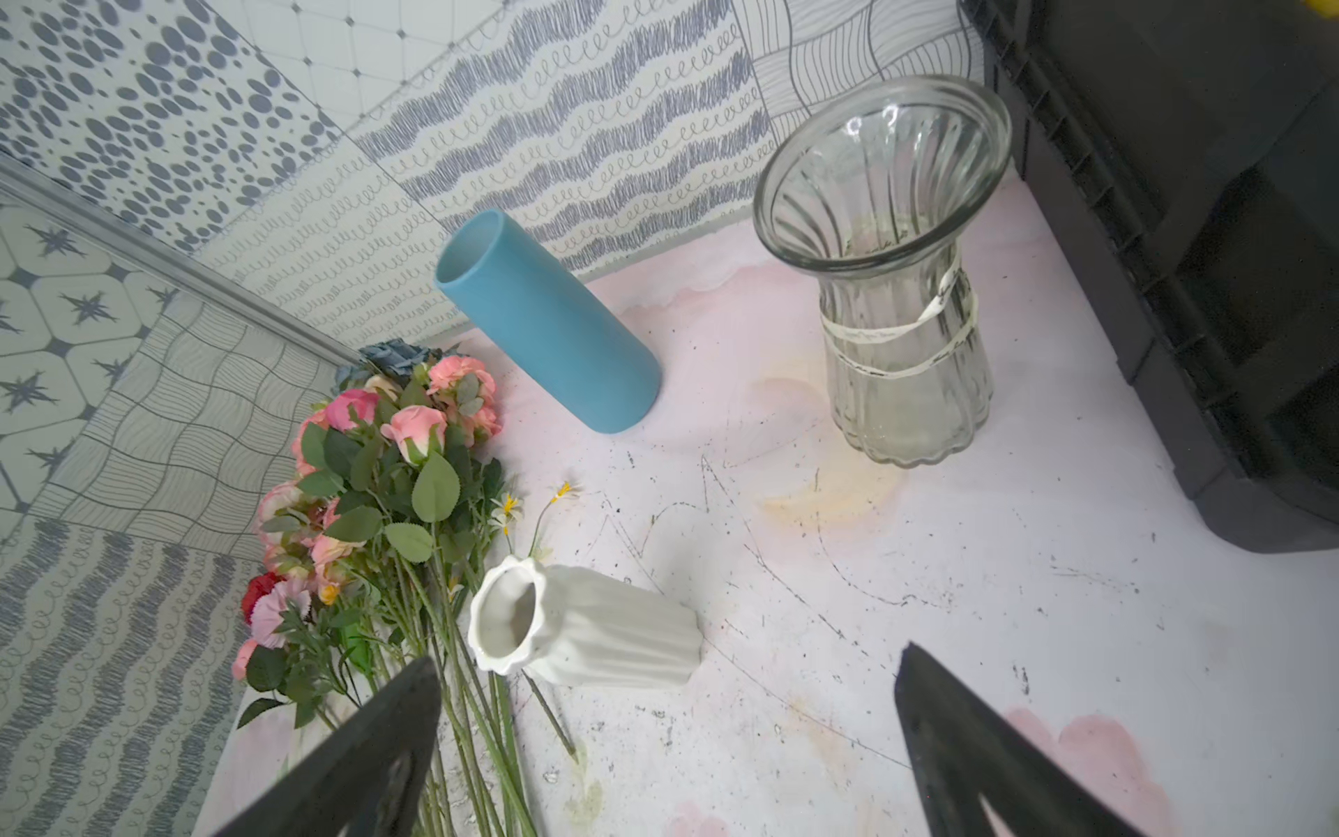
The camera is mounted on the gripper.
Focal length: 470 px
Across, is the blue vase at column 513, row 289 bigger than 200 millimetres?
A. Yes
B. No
B.
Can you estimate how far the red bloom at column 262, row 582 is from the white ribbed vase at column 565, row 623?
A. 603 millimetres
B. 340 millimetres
A.
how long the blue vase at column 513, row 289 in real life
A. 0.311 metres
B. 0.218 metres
B.
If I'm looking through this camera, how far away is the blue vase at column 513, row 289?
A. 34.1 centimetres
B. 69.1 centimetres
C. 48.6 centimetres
A.
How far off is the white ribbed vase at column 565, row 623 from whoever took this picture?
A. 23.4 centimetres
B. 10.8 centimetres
A.
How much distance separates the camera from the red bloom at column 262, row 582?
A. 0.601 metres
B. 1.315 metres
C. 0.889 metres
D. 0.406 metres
A.
